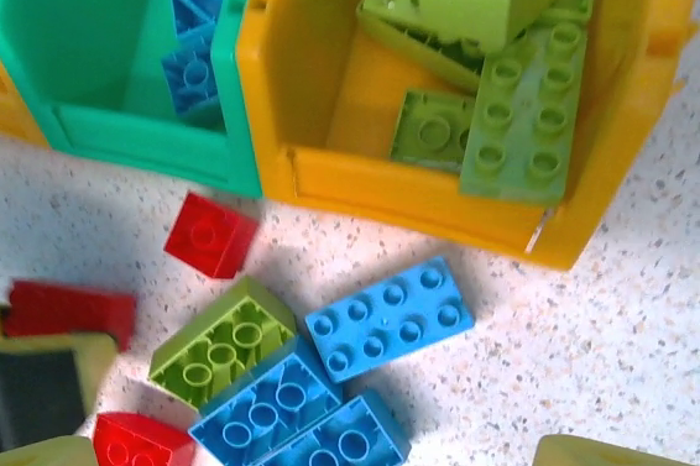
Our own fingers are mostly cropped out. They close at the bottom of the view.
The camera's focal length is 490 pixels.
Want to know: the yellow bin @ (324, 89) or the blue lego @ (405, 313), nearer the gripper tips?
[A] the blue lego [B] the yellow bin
[A]
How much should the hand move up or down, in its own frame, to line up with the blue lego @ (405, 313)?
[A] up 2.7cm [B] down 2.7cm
[B]
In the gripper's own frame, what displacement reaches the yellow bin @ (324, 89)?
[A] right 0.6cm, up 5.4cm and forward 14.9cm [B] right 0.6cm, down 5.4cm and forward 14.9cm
[A]
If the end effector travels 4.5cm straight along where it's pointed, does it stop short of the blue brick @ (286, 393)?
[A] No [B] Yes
[B]
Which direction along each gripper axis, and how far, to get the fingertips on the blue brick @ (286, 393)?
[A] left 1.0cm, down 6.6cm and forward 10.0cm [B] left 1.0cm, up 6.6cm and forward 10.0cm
[A]
